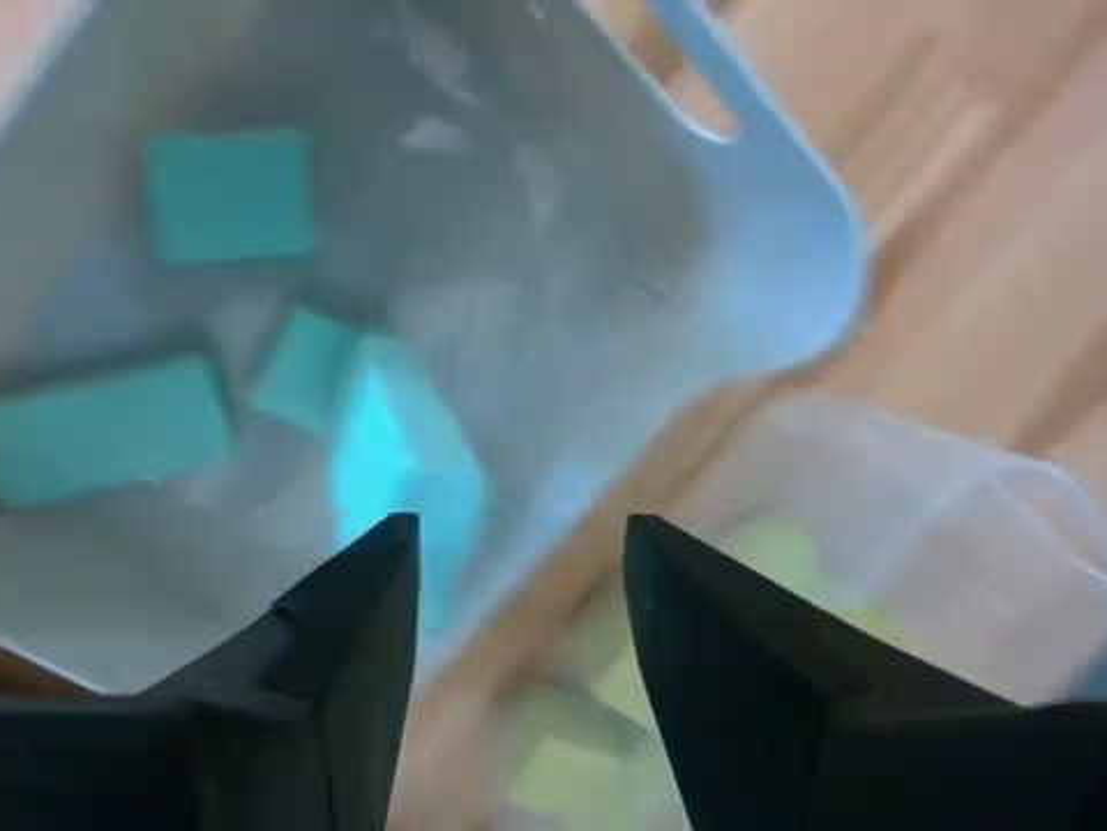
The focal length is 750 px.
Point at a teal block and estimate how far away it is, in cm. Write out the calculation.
Position in the image: (95, 435)
Endpoints: (88, 380), (112, 486)
Size in the image = √((112 - 88)² + (486 - 380)²) = 109 px
Actual size ≈ 2.9 cm
Depth = focal length × actual size / size in the image = 750 × 2.9 / 109 = 20.0 cm
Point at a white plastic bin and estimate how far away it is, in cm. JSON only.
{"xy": [981, 566], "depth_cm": 29.4}
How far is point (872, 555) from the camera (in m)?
0.28
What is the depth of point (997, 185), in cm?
23.6
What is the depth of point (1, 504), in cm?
19.2
